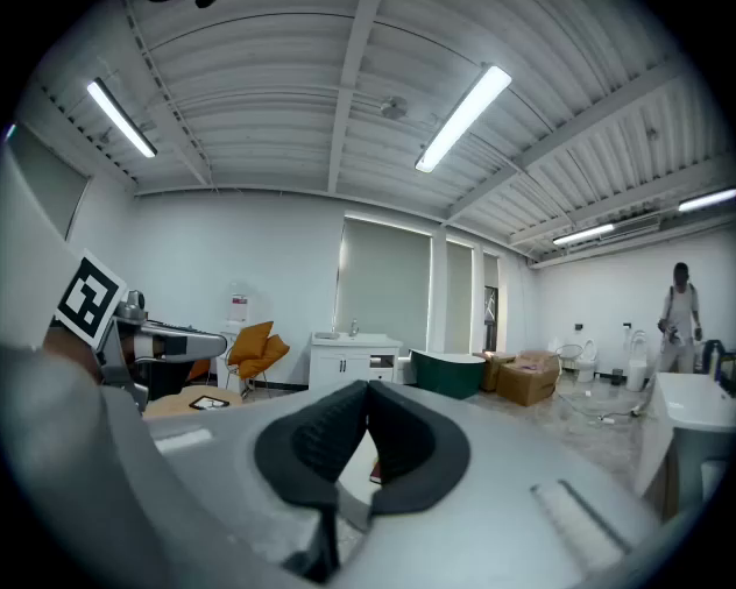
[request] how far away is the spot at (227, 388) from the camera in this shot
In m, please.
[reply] about 1.584 m
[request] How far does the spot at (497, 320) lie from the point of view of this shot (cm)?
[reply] about 313.2 cm
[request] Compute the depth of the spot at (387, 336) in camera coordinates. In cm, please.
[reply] about 233.3 cm
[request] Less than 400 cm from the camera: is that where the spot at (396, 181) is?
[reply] yes
